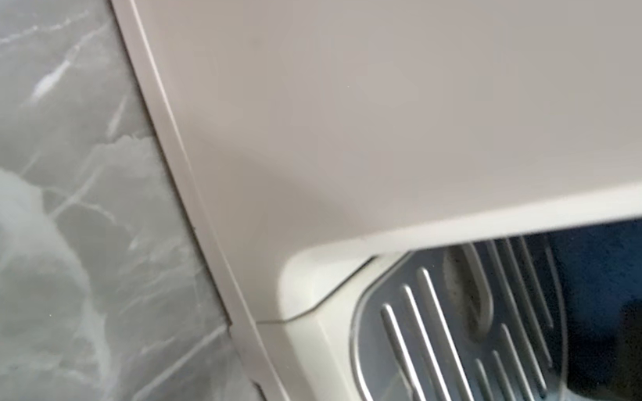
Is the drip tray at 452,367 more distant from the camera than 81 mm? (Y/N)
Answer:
Y
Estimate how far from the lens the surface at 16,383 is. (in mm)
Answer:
89 mm
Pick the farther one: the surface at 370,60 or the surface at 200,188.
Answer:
the surface at 200,188
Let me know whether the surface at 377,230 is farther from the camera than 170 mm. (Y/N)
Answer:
N
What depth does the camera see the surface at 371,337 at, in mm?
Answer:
118 mm
